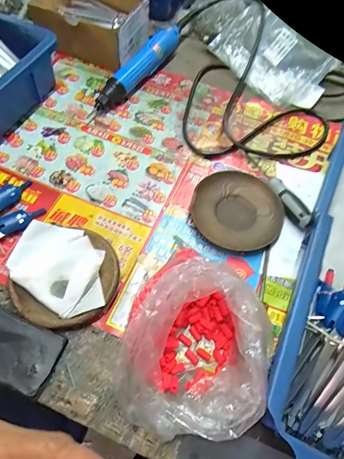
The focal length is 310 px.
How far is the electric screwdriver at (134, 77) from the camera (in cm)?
49.1
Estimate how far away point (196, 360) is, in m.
0.238
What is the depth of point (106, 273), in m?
0.314
